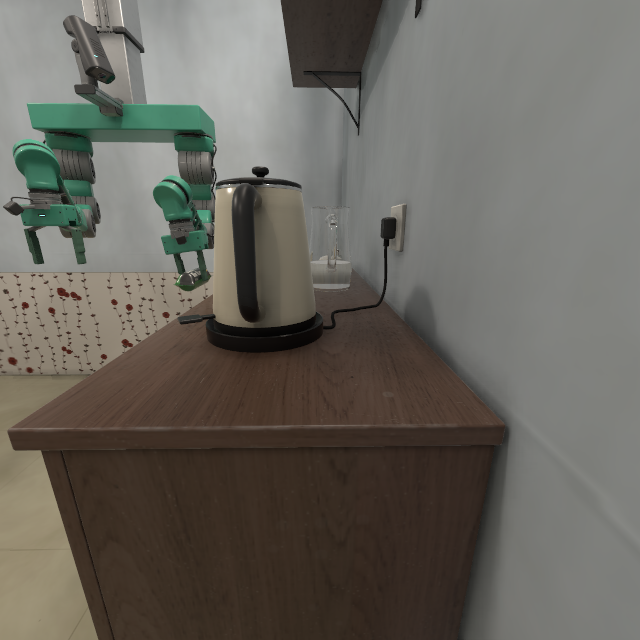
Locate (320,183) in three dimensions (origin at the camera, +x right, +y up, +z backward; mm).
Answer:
(3, 791, -1793)

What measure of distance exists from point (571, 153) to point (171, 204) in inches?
34.21

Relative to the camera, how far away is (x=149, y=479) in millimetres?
284

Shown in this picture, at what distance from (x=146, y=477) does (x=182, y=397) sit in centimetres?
7.5

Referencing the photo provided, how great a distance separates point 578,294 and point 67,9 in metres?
2.484

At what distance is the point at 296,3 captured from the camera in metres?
0.731

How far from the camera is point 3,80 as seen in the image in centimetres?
162.0

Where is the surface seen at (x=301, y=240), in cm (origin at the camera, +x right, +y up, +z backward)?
(-2.5, 10.9, -42.6)

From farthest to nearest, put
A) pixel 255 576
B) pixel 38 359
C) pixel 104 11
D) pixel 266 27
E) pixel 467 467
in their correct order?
pixel 38 359, pixel 266 27, pixel 104 11, pixel 255 576, pixel 467 467

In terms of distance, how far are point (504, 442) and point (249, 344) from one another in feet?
0.976

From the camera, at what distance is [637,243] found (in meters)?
0.160

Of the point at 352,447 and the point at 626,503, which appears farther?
the point at 352,447

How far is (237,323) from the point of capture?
0.415 meters

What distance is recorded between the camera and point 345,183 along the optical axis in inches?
62.96

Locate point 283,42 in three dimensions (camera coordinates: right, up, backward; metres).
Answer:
(-0.188, 1.432, -1.598)

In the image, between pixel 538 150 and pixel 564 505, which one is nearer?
pixel 564 505

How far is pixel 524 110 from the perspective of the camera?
244mm

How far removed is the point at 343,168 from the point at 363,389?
165.3 centimetres

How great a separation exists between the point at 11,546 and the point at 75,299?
4.649 ft

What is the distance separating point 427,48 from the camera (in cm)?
45.1

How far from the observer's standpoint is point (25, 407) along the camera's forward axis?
1719mm

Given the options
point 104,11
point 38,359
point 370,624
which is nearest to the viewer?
point 370,624

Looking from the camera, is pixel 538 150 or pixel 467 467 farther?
pixel 467 467
